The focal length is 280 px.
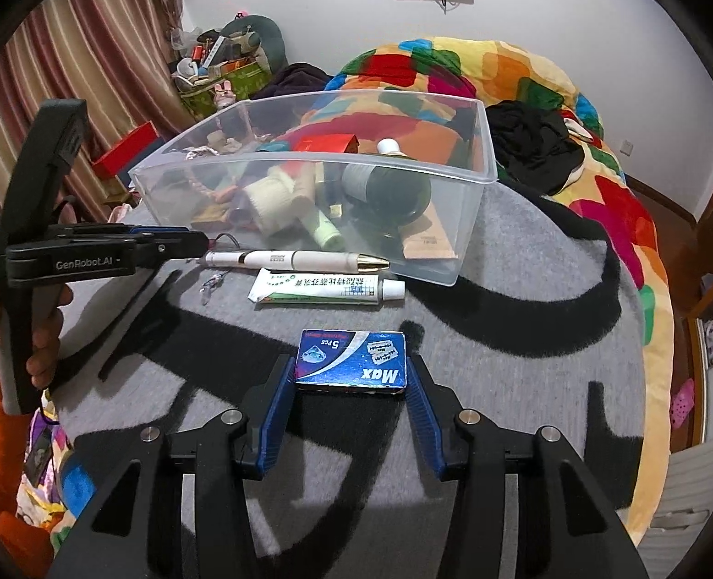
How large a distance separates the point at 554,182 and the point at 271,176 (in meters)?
0.500

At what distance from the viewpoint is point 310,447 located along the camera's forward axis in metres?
0.105

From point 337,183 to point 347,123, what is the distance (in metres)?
0.160

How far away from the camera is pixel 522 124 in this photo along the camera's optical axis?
449mm

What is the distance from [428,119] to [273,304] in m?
0.203

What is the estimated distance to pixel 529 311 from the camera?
0.139 meters

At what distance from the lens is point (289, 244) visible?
0.173 meters

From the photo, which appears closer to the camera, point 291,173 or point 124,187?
point 291,173

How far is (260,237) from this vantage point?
0.178 meters

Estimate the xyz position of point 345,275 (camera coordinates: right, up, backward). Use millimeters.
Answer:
(-6, 8, -149)

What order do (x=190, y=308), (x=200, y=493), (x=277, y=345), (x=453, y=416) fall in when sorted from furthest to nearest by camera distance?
(x=190, y=308) > (x=277, y=345) > (x=453, y=416) > (x=200, y=493)

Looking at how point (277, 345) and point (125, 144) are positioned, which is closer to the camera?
point (277, 345)

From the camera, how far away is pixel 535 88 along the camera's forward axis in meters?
0.495

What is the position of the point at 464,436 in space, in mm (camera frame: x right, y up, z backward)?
(31, -42, -69)

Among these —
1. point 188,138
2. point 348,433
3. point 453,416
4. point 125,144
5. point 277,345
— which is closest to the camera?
point 453,416

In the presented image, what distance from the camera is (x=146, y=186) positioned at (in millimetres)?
168

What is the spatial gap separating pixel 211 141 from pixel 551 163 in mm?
578

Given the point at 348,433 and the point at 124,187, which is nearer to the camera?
the point at 348,433

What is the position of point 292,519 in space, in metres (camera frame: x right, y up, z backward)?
(-0.025, -0.092, -0.084)

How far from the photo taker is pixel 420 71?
56.8 cm

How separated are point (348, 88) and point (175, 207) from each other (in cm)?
63.6

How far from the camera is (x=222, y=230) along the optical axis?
186 mm

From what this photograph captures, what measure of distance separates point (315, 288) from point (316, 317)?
16 millimetres
